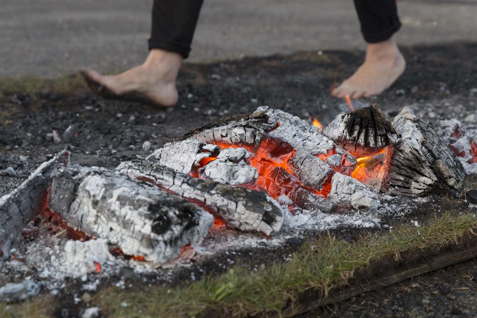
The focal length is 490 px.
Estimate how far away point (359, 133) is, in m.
2.430
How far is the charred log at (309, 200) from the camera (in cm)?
223.6
